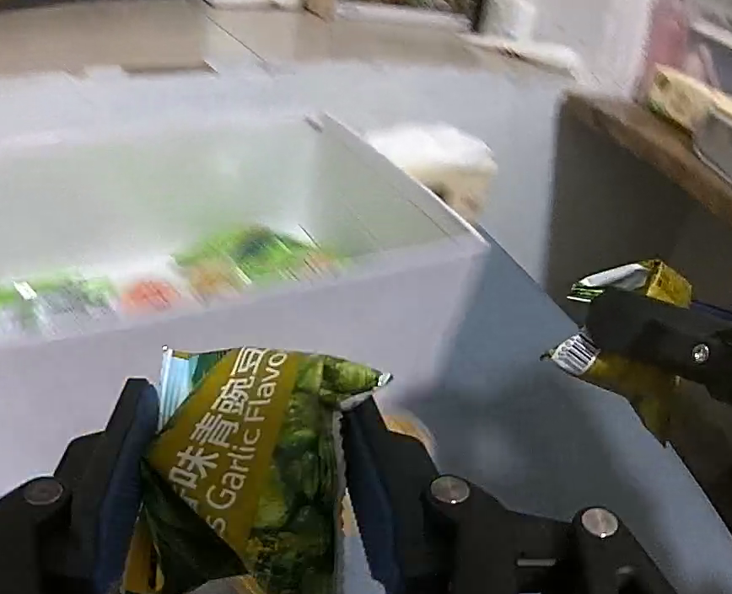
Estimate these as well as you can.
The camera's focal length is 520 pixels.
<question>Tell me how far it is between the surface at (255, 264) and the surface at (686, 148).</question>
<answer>roughly 61.8 centimetres</answer>
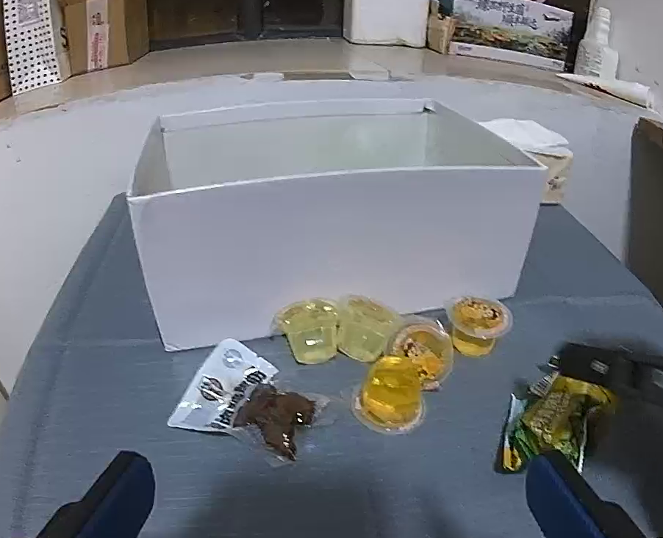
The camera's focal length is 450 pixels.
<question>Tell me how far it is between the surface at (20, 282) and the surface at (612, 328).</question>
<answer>roughly 80.9 centimetres</answer>
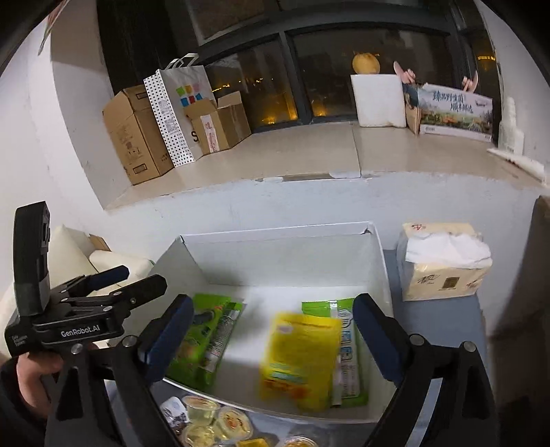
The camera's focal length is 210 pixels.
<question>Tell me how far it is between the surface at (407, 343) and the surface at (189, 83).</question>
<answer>roughly 95.9 centimetres</answer>
